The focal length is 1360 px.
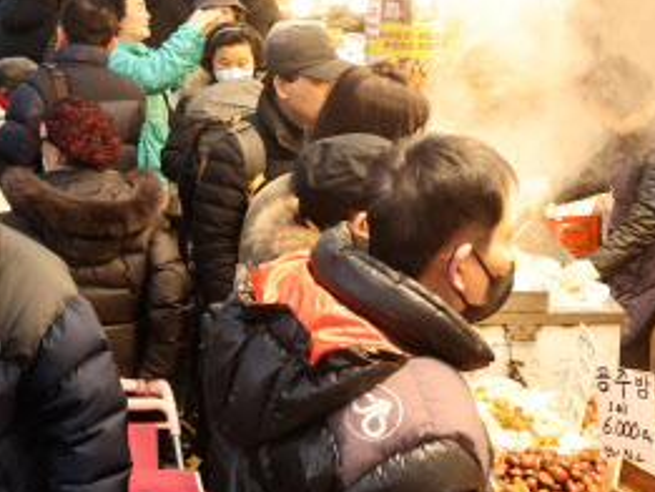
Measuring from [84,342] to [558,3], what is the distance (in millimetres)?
7310

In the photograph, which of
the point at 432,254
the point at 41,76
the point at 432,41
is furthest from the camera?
the point at 432,41

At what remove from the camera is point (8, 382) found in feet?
10.1

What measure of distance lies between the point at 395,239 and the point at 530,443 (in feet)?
8.50

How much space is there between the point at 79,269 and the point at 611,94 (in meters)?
5.52

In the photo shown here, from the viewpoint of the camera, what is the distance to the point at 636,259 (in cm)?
658

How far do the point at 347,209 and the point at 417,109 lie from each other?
726mm

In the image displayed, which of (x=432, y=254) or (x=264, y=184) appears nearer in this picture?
(x=432, y=254)

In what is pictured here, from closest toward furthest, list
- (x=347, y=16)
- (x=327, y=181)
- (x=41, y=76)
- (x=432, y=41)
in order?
(x=327, y=181) → (x=41, y=76) → (x=432, y=41) → (x=347, y=16)

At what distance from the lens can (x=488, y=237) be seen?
232cm

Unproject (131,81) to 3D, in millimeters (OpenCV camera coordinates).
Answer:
(-883, -743, 6075)

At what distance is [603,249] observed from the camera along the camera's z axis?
257 inches

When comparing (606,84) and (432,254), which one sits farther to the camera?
(606,84)

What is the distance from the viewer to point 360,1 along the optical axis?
13235 mm

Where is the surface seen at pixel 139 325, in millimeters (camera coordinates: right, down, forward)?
(-633, 266, 4538)

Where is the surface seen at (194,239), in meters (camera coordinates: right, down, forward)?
(-0.48, -0.02, 4.89)

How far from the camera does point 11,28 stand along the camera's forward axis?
32.2 ft

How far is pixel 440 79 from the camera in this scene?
8.86m

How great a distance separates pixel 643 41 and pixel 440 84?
174cm

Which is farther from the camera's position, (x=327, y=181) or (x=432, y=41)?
(x=432, y=41)

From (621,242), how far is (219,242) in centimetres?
243

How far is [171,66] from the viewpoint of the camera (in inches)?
270

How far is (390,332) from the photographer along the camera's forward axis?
2.29 m
